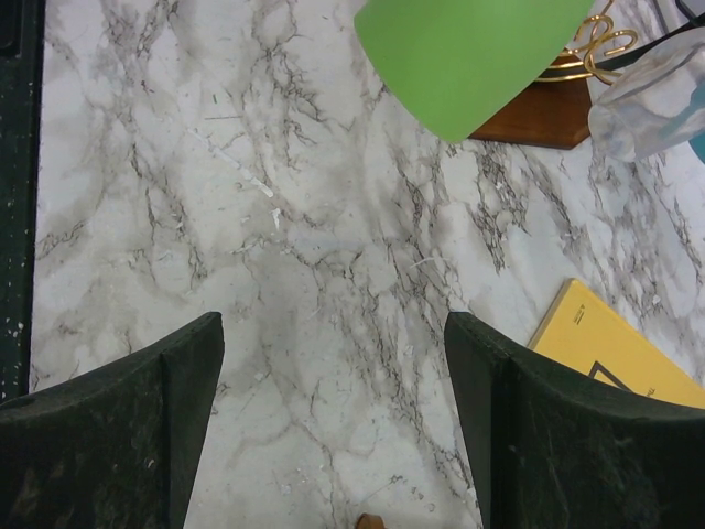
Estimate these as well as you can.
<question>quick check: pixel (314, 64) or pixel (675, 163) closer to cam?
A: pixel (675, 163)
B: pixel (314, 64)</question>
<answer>B: pixel (314, 64)</answer>
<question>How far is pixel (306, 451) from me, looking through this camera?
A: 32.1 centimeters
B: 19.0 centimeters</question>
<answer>A: 32.1 centimeters</answer>
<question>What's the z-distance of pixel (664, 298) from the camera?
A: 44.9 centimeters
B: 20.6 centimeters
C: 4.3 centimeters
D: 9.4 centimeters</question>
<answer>A: 44.9 centimeters</answer>
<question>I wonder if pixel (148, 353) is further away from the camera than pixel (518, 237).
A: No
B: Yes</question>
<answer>A: No</answer>
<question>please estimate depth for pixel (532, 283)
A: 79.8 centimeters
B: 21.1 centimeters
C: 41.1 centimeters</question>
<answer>C: 41.1 centimeters</answer>
